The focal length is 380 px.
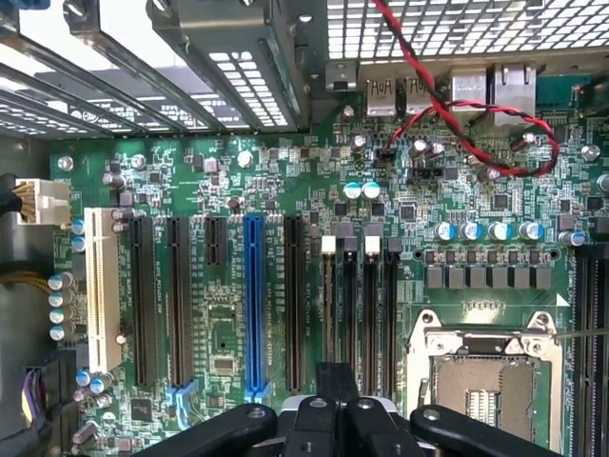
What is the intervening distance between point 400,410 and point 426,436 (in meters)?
0.12

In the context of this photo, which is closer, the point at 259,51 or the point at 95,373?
the point at 259,51

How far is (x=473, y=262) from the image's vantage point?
189 millimetres

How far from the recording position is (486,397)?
0.19 meters

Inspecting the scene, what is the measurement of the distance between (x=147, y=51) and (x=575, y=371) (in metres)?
0.23

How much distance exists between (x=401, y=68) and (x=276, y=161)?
0.245 ft

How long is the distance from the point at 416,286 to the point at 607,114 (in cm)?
12.3

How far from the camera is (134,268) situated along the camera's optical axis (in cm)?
19.3

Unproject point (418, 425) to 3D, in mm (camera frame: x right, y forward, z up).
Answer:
(28, 89, -46)

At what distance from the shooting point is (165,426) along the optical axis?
0.21 meters

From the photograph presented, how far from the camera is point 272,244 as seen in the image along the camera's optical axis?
198mm

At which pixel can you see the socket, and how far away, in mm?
(485, 382), 190 mm

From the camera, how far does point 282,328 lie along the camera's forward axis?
0.656ft

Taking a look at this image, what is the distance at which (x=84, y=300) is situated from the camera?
0.680 feet

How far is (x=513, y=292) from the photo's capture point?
18.8 cm

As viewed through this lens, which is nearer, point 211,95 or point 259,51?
point 259,51

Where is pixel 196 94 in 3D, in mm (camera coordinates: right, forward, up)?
(-40, 140, 52)

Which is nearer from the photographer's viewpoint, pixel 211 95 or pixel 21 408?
pixel 211 95
